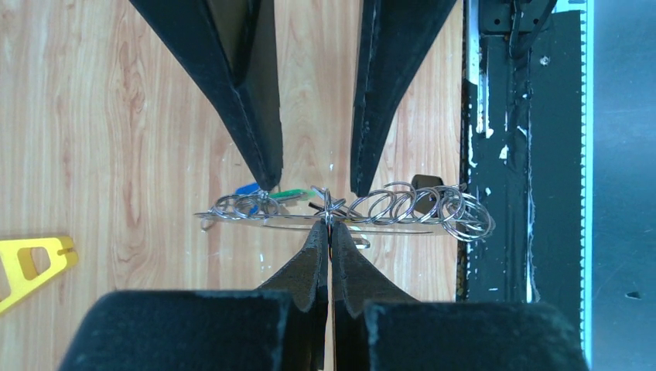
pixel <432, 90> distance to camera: 36 cm
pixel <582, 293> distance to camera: 35 cm
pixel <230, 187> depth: 37 cm
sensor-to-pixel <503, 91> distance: 36 cm
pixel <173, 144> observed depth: 37 cm
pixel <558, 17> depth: 35 cm
